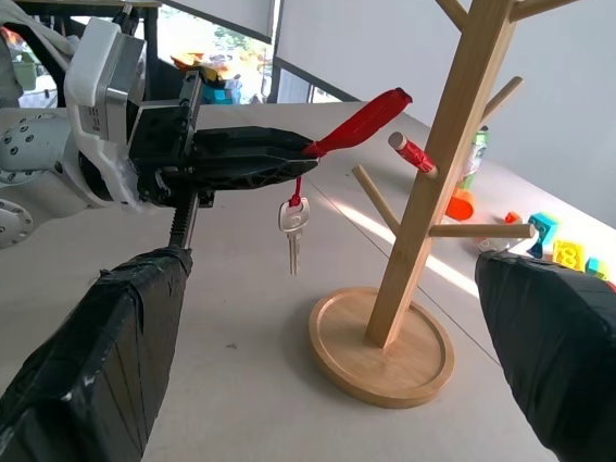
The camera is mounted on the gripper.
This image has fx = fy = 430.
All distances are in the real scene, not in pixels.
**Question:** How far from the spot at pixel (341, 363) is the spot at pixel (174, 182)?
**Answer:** About 19.6 centimetres

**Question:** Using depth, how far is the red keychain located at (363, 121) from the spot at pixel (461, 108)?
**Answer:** About 7.8 centimetres

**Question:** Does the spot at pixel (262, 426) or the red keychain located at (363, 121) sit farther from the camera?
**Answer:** The spot at pixel (262, 426)

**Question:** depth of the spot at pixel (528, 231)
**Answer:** About 27.0 centimetres

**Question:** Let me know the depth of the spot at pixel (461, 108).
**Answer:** About 27.1 centimetres

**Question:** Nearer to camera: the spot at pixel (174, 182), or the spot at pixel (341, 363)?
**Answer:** The spot at pixel (174, 182)

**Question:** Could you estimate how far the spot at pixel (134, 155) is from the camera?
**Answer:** About 23.9 centimetres

